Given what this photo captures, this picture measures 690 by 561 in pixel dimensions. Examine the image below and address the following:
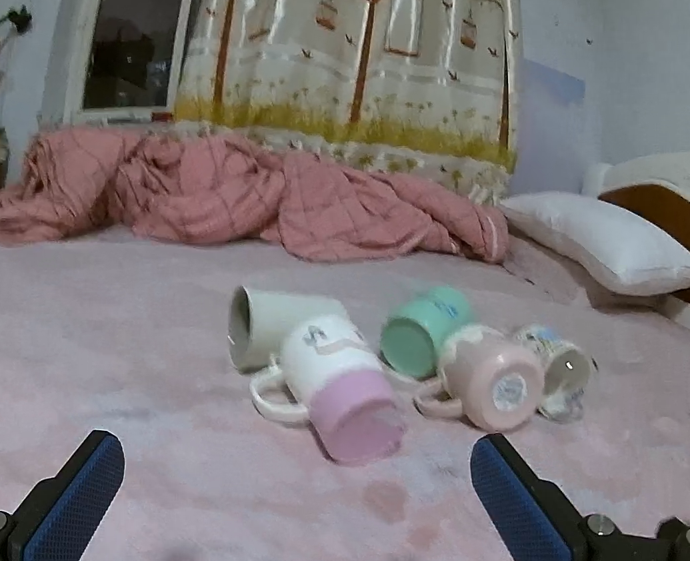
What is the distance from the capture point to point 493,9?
1166mm

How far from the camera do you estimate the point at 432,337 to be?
0.411 m

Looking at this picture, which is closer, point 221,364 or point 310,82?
point 221,364

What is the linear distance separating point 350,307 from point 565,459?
1.327 ft

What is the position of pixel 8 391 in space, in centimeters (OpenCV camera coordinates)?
(-27.9, 8.8, 24.7)

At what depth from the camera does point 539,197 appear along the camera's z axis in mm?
1172

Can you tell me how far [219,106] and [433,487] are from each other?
130.9 cm

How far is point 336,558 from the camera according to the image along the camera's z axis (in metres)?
0.176

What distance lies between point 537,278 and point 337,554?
107.9cm

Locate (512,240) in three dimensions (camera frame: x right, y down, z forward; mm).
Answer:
(553, -138, 1270)

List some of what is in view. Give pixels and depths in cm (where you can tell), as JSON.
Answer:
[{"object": "plain white cup", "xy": [277, 321], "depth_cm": 37.4}, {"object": "pink cup", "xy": [494, 381], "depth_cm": 32.6}, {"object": "clear glass cup", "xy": [561, 374]}, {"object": "mint cup", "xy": [424, 327], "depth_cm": 41.5}]

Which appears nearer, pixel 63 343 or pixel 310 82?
pixel 63 343

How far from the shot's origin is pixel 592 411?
1.267 feet

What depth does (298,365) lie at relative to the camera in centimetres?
31.2

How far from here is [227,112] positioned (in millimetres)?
1246

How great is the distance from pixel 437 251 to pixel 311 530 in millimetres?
1098

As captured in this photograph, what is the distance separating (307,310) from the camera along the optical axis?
1.304 ft

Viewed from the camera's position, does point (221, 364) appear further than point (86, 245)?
No
